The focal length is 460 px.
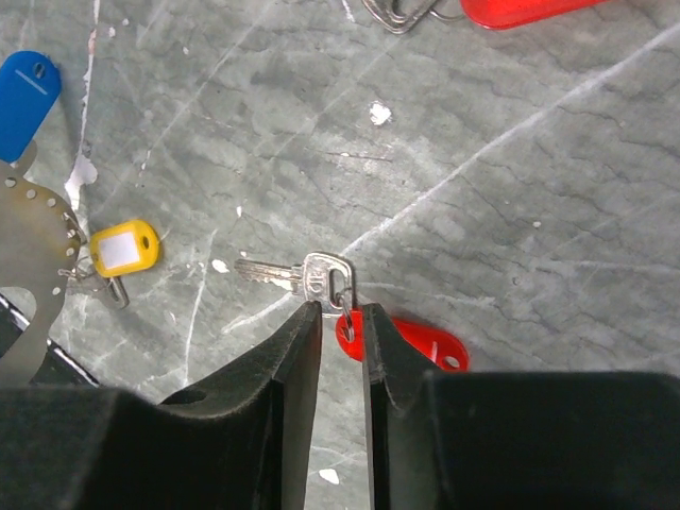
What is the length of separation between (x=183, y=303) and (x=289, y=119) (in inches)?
4.15

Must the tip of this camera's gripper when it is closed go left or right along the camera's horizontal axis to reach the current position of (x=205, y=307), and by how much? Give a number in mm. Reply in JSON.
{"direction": "left", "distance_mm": 60}

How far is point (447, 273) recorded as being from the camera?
0.478ft

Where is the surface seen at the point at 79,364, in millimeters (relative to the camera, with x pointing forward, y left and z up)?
(280, 155, -65)

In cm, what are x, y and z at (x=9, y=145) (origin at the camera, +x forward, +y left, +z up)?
(18.5, 13.0, 4.3)

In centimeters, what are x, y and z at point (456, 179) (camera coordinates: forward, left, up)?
(13.3, -3.4, 2.2)

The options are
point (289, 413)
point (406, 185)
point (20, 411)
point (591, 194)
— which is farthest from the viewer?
point (406, 185)

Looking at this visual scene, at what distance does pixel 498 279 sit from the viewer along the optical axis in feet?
0.455

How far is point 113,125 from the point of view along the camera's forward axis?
0.192m

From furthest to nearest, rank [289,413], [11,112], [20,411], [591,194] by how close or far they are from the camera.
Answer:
[11,112], [591,194], [289,413], [20,411]

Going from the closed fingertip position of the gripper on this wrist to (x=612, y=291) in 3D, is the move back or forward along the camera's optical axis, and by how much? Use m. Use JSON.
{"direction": "back", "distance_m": 0.025}

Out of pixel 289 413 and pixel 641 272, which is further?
pixel 641 272

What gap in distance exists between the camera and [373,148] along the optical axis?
0.142m

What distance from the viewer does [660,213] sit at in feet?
0.368

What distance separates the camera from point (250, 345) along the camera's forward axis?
0.202 m

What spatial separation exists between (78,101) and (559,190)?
191mm

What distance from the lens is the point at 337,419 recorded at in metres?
0.194

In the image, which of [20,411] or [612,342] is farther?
[612,342]

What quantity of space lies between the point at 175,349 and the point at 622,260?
19.5 cm

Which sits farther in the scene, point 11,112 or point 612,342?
point 11,112

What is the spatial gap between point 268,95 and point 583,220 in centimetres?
10.4

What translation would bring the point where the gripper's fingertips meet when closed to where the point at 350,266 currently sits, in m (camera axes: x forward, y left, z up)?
(0.012, -0.003, 0.014)

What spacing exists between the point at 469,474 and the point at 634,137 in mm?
110

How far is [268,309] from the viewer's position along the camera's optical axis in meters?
0.189

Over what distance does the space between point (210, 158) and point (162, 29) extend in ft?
0.154

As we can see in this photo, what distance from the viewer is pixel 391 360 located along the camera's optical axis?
0.091 meters

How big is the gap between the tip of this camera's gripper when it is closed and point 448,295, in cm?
3.5
